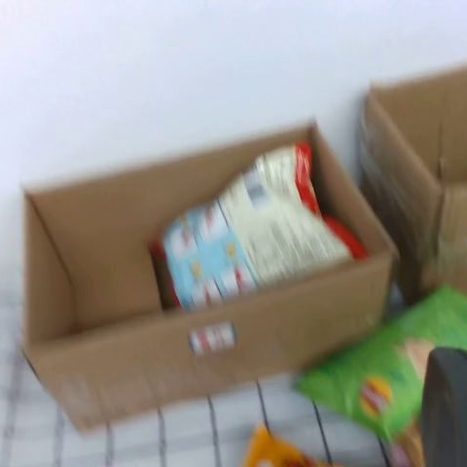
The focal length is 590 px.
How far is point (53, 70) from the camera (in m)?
0.542
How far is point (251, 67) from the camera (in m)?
0.583
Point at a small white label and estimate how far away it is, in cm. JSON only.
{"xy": [215, 338], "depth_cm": 49.9}
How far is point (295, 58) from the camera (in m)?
0.588
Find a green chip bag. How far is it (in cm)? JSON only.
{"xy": [371, 383], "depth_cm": 49.1}
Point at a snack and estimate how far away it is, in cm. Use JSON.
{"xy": [265, 233], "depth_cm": 57.6}
